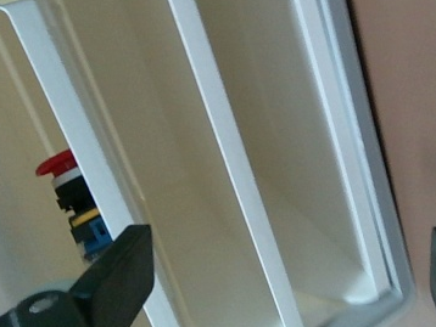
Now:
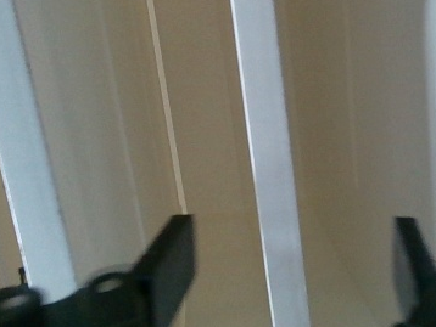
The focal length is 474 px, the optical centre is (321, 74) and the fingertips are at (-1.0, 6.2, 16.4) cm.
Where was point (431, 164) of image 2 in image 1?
[320, 122]
